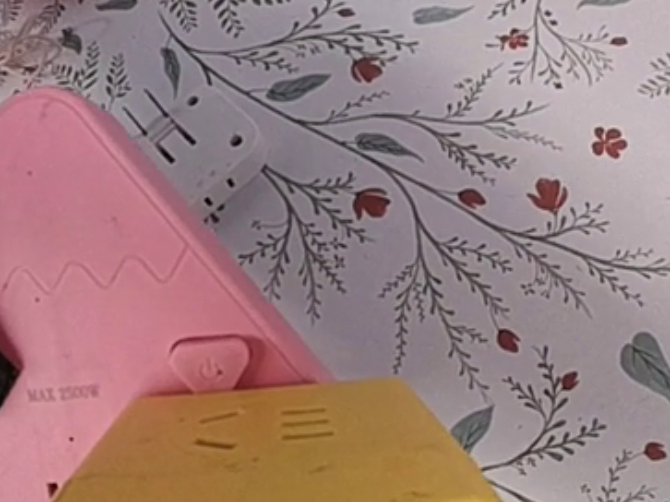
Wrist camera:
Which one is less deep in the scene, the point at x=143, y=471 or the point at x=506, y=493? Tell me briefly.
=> That's the point at x=143, y=471.
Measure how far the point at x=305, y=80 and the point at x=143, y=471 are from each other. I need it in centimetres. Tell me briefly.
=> approx 24.5 cm
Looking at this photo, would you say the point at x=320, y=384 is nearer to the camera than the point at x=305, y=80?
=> Yes.
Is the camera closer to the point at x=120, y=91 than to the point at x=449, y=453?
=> No.
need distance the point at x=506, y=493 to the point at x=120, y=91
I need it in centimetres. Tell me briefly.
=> About 27.2 cm apart.
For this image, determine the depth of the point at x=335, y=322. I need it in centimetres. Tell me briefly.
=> Around 24.3 cm.
